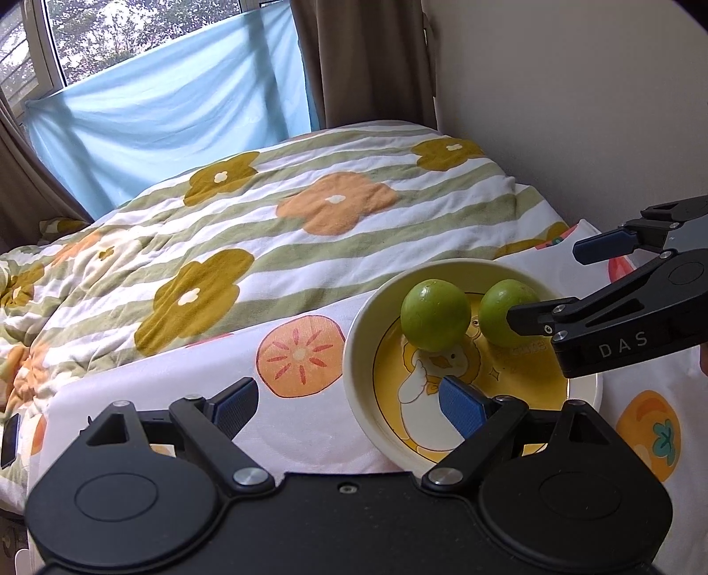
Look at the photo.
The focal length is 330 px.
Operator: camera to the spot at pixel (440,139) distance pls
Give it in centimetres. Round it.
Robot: approximately 95 centimetres
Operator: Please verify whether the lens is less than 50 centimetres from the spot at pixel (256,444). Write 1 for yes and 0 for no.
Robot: 1
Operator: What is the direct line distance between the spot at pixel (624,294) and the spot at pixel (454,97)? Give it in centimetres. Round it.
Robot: approximately 127 centimetres
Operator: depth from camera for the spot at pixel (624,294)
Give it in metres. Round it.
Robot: approximately 0.11 metres
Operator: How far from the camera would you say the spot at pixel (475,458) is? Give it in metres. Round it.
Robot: approximately 0.07 metres
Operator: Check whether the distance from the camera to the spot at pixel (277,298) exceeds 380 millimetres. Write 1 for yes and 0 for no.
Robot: 1
